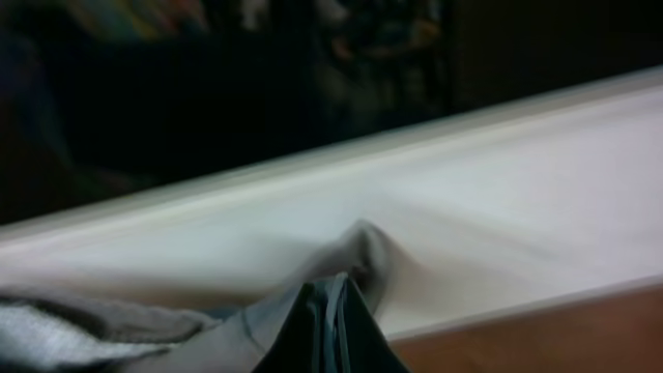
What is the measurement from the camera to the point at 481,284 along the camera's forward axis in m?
0.498

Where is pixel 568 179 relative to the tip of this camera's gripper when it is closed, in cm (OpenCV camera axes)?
(29.4, -4.1, 31.4)

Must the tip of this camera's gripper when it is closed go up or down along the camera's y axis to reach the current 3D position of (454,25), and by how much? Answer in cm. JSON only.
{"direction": "up", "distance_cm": 20.5}

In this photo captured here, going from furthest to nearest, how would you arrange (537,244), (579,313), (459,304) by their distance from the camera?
(579,313), (459,304), (537,244)

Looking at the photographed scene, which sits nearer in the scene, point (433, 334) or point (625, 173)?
point (625, 173)

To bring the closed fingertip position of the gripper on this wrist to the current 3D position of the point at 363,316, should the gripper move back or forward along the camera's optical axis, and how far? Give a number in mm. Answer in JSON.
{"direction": "back", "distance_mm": 21}

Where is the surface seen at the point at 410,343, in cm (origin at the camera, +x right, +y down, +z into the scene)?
(14.3, 27.6, 58.2)

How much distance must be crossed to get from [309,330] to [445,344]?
58.8 centimetres

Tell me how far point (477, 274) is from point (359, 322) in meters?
0.471

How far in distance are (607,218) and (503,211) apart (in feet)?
0.557

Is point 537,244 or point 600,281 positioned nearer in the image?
point 537,244

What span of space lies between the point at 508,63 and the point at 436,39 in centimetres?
8.6

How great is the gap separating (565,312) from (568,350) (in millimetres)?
69

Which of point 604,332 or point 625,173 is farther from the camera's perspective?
point 604,332

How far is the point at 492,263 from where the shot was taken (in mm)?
475

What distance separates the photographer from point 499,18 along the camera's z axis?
0.351 metres

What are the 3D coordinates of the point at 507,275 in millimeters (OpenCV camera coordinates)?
(265, 134, 495)

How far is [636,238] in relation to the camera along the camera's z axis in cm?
49.6

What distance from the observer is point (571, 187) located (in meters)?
0.417

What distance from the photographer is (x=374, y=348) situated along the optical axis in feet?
0.203

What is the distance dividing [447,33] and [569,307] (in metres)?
0.517

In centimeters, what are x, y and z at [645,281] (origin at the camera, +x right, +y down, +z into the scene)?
(53.5, 16.2, 56.2)

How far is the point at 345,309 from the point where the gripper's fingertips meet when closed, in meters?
0.018

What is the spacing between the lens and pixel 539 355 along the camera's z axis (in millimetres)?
524

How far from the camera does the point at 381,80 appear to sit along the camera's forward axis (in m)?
0.382

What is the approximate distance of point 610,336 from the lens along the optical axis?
52.6cm

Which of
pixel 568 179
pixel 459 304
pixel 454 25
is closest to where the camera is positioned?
pixel 454 25
